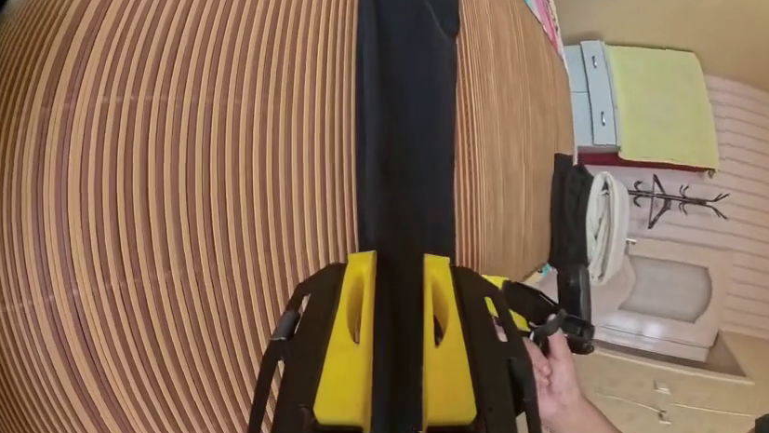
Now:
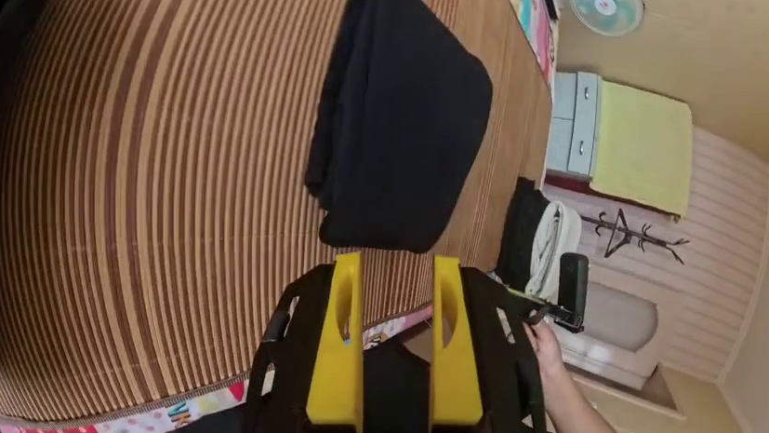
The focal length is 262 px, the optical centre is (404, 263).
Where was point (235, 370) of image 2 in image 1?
out of view
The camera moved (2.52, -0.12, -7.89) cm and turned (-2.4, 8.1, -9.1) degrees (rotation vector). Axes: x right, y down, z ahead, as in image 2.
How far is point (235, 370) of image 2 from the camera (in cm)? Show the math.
Match in image 1: out of view, so can't triangulate
Depth by eye ≈ 23.9 cm
